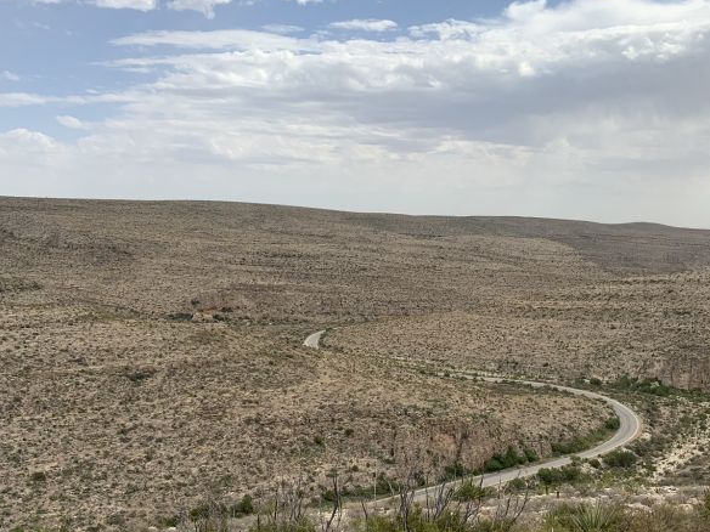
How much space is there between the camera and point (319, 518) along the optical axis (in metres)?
14.8

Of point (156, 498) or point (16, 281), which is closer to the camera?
point (156, 498)

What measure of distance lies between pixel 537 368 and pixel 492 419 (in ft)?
50.6

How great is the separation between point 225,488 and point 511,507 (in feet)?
37.5

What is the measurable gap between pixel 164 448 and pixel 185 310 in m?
38.8

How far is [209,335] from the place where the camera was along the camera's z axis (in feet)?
124

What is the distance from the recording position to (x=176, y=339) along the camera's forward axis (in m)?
36.4

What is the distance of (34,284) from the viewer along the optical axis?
60517 mm

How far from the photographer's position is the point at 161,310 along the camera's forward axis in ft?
205

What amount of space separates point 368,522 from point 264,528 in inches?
63.8

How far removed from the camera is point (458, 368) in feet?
148

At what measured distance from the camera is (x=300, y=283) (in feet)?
255

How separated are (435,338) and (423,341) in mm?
996

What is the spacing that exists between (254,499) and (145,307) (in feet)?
135

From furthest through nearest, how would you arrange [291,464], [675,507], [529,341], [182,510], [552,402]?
[529,341], [552,402], [291,464], [182,510], [675,507]

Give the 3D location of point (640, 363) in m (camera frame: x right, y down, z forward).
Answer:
(17.46, 6.03, 42.39)

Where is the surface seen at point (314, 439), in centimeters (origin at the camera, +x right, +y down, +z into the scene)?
(-148, 660, 2767)

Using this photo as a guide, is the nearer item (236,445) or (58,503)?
(58,503)

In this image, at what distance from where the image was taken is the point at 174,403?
29.5 m

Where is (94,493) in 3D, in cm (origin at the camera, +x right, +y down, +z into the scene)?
(-774, 690, 2280)

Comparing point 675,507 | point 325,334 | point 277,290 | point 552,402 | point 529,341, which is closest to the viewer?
point 675,507

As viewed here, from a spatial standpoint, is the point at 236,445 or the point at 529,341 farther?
the point at 529,341

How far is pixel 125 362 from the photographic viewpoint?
3298 cm
